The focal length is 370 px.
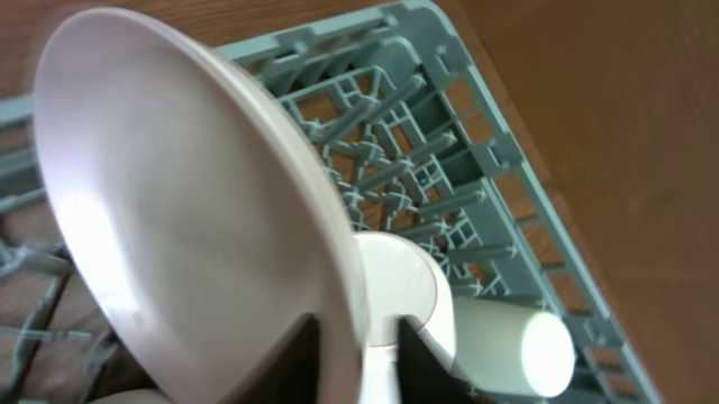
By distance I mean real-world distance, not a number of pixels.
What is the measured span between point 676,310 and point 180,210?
0.560 metres

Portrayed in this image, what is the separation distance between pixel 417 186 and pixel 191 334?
0.248 metres

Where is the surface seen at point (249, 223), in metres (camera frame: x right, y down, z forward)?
(-0.036, 0.008, 0.122)

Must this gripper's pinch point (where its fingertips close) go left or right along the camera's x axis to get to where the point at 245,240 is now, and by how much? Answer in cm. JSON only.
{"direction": "left", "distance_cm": 3.8}

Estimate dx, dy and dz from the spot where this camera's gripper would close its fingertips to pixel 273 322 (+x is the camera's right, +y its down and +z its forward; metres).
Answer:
(-0.029, 0.008, 0.034)

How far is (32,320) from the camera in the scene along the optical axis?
0.212 m

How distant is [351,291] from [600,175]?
44.8 centimetres

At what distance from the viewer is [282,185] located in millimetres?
109

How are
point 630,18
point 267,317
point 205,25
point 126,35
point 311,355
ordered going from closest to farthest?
1. point 311,355
2. point 126,35
3. point 267,317
4. point 205,25
5. point 630,18

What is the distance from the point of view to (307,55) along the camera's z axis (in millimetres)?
267

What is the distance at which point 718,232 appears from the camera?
0.374m

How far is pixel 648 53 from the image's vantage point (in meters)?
0.356

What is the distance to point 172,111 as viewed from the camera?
0.118 meters

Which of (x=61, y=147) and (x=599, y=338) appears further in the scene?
(x=599, y=338)

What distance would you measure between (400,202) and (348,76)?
0.127 m

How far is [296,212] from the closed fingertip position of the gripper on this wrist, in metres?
0.039

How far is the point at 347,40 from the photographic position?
11.14 inches

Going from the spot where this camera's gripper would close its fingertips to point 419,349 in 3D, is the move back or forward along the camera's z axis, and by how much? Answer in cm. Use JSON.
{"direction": "back", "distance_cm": 2.2}

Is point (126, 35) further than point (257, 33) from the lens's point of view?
No

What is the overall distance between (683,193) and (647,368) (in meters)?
0.269

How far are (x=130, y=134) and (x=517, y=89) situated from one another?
46.2 cm

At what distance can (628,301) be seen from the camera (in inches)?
18.83

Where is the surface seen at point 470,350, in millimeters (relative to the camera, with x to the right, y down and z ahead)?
(87, 115, 276)

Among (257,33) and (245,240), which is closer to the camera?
(245,240)

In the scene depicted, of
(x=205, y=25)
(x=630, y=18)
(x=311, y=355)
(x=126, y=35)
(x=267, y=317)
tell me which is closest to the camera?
(x=311, y=355)

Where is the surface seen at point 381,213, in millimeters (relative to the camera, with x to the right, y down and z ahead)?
(23, 12, 333)

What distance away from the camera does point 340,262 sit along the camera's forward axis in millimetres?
107
